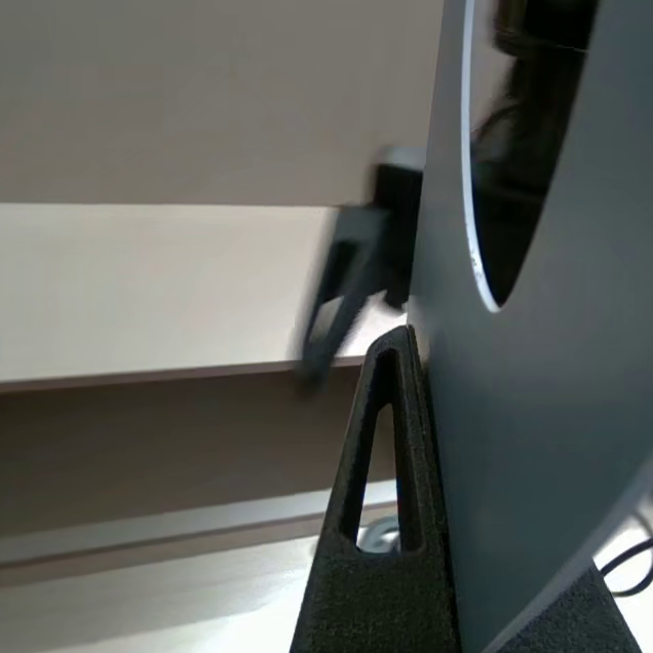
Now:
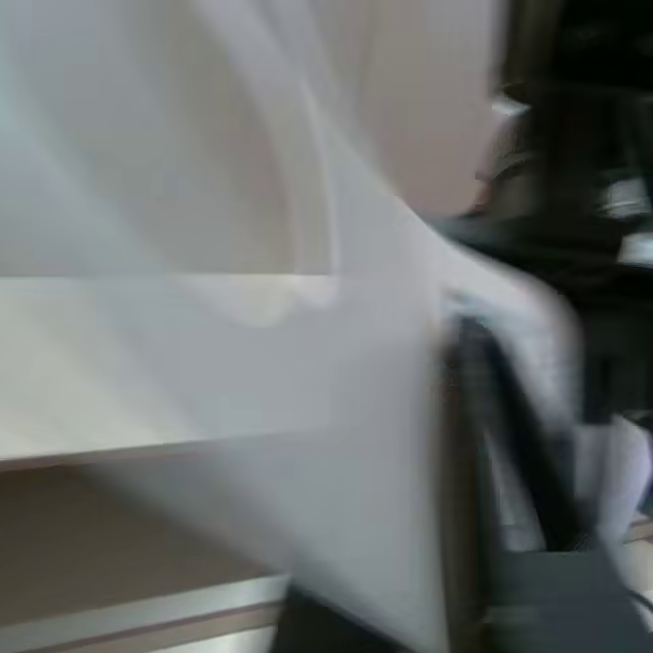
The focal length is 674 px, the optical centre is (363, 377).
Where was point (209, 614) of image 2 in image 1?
[244, 525]
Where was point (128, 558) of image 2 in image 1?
[169, 472]
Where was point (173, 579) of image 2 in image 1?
[210, 493]
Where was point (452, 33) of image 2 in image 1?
out of view
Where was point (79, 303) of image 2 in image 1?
[123, 231]
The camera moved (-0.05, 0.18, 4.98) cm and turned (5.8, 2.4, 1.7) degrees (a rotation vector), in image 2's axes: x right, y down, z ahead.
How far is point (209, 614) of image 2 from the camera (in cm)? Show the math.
Match in image 1: (244, 525)
Lens distortion: small
Without the rotation = (244, 525) rotated by (-5.8, -2.4, -1.7) degrees = (216, 604)
Disparity in y = 604 − 614 = -10 px
Pixels from centre = 604 − 377 = 227 px
Depth = (focal length × move down − pixels from centre × move ahead) / disparity = (674 × 0.18 − 227 × 4.98) / (-10) = (121.32 − 1130.46) / (-10) = -1009.14 / (-10) = 100.9 cm
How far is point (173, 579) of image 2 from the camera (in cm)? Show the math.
Match in image 1: (210, 493)
Lens distortion: small
Without the rotation = (210, 493) rotated by (-5.8, -2.4, -1.7) degrees = (181, 571)
Disparity in x = 181 − 173 = 8 px, too small to triangulate
Depth by eye ≈ 104.3 cm
